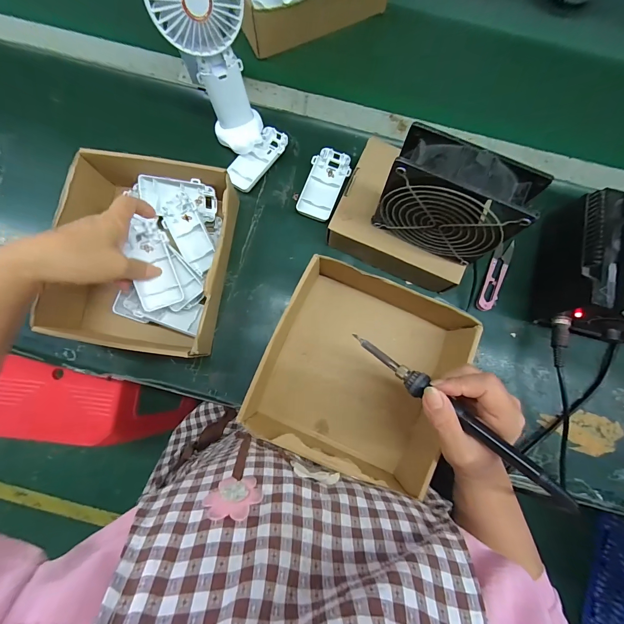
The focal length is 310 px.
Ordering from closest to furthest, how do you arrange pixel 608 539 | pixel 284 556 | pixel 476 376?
pixel 284 556 → pixel 476 376 → pixel 608 539

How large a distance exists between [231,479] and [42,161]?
50.0 centimetres

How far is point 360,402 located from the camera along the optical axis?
1.255 ft

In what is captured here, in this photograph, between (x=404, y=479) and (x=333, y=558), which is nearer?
(x=333, y=558)

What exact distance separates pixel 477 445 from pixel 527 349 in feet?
0.684

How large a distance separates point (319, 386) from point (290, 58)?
2.387 feet

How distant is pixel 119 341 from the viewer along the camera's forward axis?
0.378m

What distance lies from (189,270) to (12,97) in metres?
0.367

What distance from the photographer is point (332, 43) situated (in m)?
0.717

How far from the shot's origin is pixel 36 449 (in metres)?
1.043

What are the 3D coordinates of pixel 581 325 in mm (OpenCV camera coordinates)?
(316, 16, 370)

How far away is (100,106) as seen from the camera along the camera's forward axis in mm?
437

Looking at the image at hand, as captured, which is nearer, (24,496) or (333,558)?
(333,558)

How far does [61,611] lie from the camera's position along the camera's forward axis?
159 millimetres

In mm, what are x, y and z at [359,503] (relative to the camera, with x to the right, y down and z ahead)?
(38, 153, 251)

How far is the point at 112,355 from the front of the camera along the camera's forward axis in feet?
1.287

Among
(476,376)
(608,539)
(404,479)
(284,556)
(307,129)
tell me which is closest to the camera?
(284,556)

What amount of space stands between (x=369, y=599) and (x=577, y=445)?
36.3 centimetres

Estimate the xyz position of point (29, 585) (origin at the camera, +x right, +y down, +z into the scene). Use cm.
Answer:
(-15.5, 15.0, 17.3)

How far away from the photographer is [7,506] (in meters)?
1.054

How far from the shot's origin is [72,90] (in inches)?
16.96

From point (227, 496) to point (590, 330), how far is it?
1.382ft
